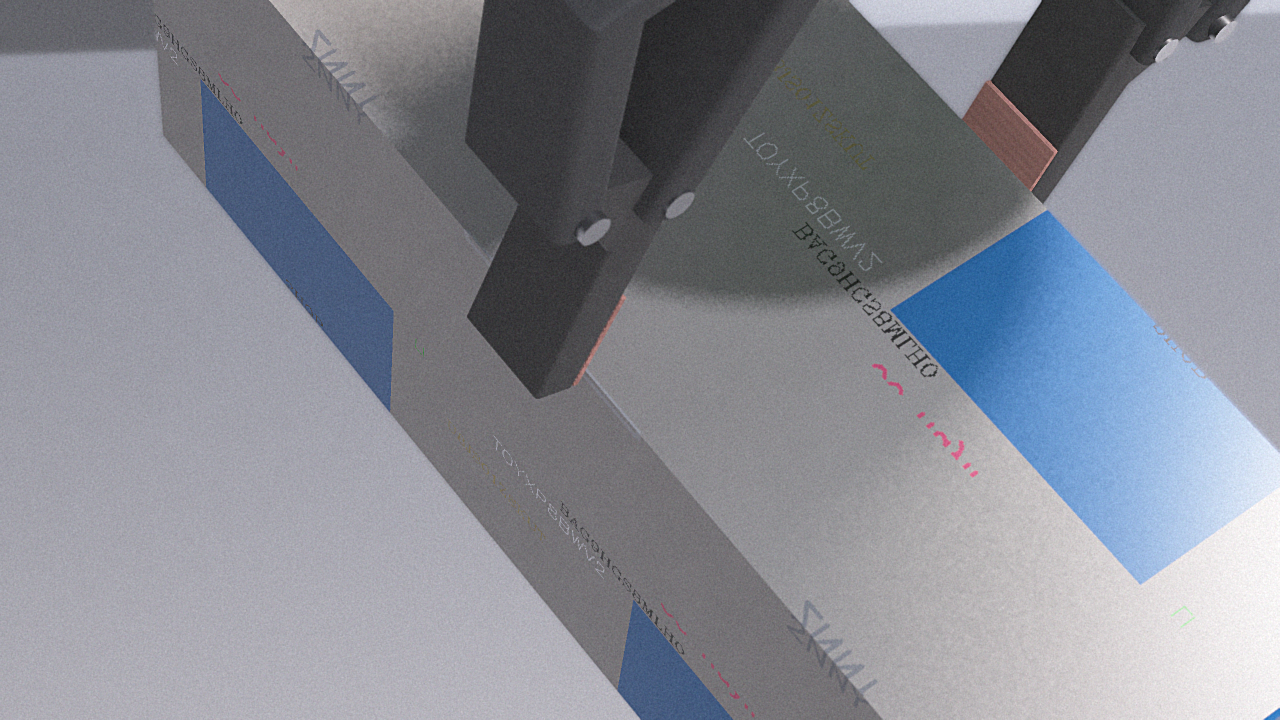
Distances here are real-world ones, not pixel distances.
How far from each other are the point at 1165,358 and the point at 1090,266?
0.056 feet

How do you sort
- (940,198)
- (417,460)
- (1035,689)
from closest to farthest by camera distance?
1. (1035,689)
2. (940,198)
3. (417,460)

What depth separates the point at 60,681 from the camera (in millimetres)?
1163

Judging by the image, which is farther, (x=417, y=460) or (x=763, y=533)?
(x=417, y=460)

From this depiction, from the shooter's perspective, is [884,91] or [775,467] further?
[884,91]

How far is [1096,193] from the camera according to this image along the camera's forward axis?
258.1cm

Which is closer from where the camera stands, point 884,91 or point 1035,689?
point 1035,689

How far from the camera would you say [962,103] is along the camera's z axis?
11.144ft

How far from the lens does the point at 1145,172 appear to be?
2723 mm

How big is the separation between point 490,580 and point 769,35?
0.920 meters

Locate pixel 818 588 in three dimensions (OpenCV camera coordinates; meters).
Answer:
(0.023, 0.030, 0.430)

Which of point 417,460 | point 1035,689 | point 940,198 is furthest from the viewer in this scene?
point 417,460

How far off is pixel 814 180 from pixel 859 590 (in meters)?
0.064

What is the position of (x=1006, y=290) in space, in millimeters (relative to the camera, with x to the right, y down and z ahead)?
(51, -10, 457)

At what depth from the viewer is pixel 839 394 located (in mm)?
446

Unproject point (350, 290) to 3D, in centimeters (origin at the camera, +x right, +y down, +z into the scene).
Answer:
(-4.4, -1.1, 50.7)

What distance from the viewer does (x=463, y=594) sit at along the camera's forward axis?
4.208 ft

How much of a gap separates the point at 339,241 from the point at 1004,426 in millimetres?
112

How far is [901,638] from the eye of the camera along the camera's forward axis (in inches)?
16.83

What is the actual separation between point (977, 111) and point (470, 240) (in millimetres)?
93

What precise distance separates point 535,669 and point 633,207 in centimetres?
76.4

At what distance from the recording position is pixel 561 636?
121.4 cm

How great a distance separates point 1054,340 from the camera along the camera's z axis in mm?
453
